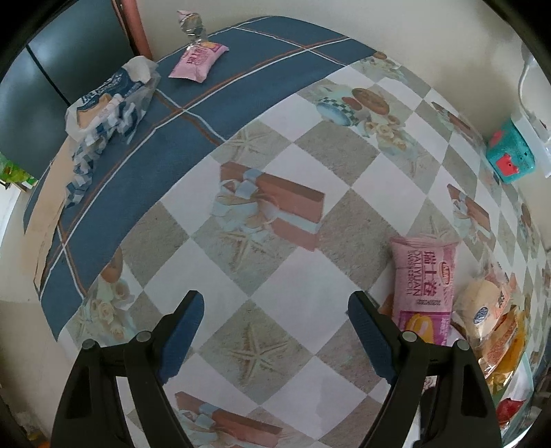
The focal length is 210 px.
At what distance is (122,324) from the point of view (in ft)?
0.449

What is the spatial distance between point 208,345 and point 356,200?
16.5 centimetres

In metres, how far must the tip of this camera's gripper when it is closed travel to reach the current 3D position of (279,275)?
0.023

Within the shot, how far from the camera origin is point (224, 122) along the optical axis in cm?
18.7

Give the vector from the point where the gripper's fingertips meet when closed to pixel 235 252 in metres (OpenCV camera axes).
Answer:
(-0.029, -0.023, 0.025)

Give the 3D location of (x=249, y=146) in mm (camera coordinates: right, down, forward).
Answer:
(-23, -82, 179)

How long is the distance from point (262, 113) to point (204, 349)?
0.220 m

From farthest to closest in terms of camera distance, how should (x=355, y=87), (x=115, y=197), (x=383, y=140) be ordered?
(x=355, y=87) → (x=383, y=140) → (x=115, y=197)

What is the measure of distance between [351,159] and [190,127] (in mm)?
163

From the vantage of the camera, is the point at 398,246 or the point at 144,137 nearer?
the point at 398,246

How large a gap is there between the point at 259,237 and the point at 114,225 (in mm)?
141

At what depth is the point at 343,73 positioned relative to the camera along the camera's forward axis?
215mm

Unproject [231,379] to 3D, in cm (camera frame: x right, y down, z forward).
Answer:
(-3.2, 10.8, 13.1)

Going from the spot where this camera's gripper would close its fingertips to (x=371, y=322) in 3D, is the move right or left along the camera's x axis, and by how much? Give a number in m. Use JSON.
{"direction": "right", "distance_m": 0.043}

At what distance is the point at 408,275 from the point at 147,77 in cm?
34.5

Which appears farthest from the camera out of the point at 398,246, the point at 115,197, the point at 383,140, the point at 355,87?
the point at 355,87

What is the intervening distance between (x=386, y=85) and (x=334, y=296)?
293 millimetres

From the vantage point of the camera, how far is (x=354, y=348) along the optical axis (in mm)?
138

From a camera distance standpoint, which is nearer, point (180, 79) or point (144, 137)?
point (144, 137)

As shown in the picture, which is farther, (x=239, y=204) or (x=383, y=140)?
(x=383, y=140)

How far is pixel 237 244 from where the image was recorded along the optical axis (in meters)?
0.157

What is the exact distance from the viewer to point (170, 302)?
0.144 metres

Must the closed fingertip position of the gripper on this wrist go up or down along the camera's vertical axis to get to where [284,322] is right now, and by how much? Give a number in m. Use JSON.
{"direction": "down", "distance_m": 0.027}

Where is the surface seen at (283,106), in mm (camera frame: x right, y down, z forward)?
(10, -138, 193)

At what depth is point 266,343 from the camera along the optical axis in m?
0.139

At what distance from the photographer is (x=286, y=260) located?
155 millimetres

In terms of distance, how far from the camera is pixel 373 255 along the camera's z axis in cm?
15.6
